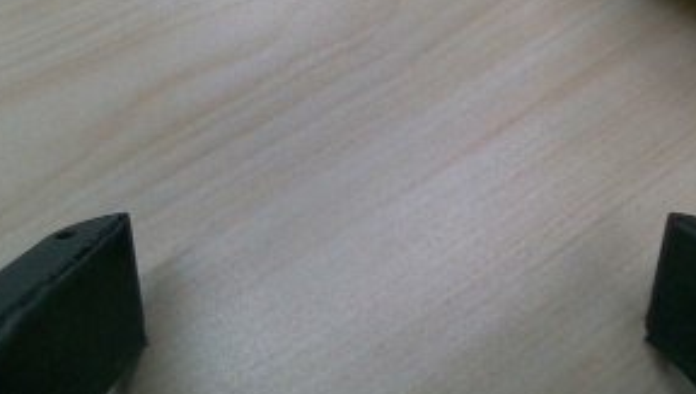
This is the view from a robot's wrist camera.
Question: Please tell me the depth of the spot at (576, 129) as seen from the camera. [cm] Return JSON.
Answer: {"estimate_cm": 12.0}

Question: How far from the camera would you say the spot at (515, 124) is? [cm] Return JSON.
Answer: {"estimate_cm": 12.0}

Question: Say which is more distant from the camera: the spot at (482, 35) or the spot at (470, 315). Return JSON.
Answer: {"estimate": "spot at (482, 35)"}

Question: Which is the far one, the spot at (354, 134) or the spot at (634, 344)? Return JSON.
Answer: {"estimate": "spot at (354, 134)"}

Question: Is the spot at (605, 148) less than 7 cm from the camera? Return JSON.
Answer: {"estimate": false}

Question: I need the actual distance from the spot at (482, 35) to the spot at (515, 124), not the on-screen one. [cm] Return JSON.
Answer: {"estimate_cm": 2.7}

